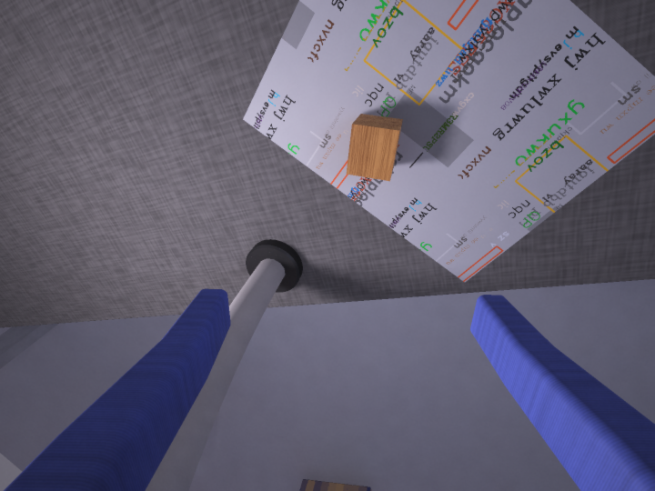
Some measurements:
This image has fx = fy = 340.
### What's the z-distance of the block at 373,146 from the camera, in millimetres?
The block at 373,146 has a depth from the camera of 364 millimeters.

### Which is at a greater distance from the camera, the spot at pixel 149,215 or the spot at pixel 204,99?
Depth comparison of the spot at pixel 149,215 and the spot at pixel 204,99: the farther is the spot at pixel 149,215.

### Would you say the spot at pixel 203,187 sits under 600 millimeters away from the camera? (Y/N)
Y.

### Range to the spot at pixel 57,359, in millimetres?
In camera coordinates, the spot at pixel 57,359 has a depth of 2197 millimeters.

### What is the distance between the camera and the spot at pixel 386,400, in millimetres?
Along the camera's viewing axis, the spot at pixel 386,400 is 1622 millimeters out.

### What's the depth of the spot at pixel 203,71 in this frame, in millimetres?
From the lens, the spot at pixel 203,71 is about 426 millimeters away.

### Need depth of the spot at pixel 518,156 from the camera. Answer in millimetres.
The distance from the camera to the spot at pixel 518,156 comes out to 389 millimeters.

